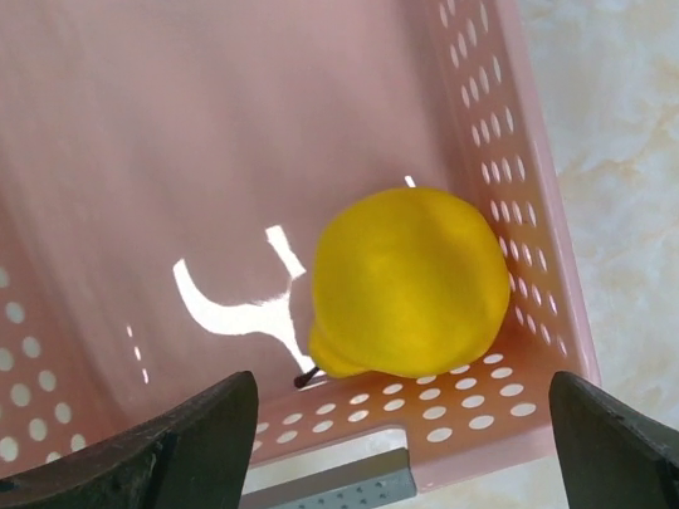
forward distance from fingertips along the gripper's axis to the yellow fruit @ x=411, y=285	0.040 meters.
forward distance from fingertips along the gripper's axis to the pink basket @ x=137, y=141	0.117 meters.
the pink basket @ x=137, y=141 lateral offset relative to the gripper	Left by 0.113 meters.
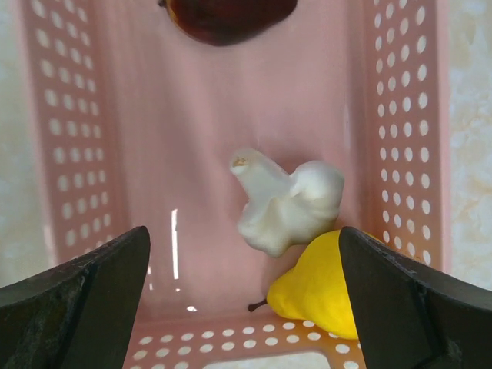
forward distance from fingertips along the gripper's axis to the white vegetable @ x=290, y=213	0.052 meters.
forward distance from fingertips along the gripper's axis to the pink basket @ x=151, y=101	0.123 meters.
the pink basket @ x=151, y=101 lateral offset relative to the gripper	Left by 0.069 meters.
